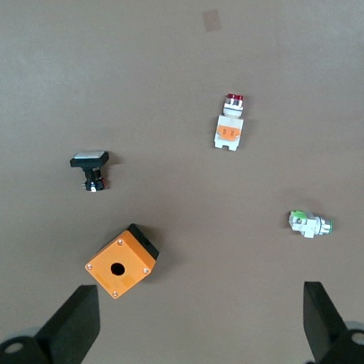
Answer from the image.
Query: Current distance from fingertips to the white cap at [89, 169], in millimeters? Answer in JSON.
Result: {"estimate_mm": 422}
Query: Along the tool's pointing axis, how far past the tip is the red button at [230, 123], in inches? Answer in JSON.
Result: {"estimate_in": 14.2}
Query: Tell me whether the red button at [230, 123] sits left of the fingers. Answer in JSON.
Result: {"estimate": false}
